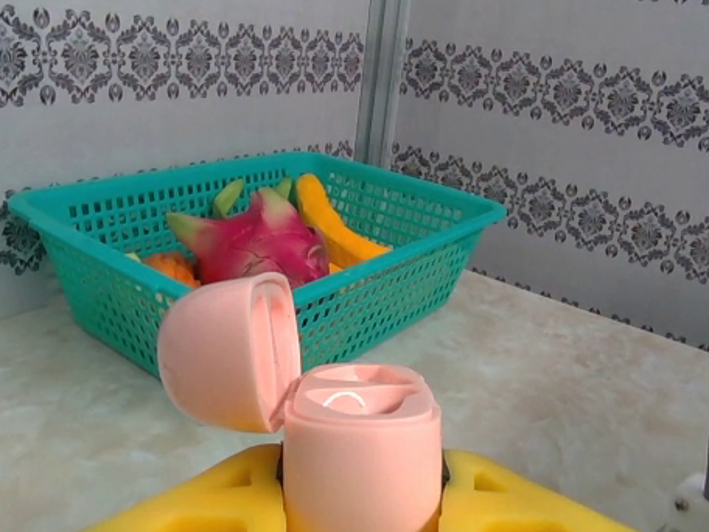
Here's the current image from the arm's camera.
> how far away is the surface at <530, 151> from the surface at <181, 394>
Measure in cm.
68 cm.
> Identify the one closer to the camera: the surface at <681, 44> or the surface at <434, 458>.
The surface at <434, 458>.
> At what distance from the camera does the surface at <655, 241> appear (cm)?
65 cm.
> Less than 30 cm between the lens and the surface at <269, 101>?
No.
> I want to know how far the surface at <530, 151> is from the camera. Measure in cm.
71 cm.
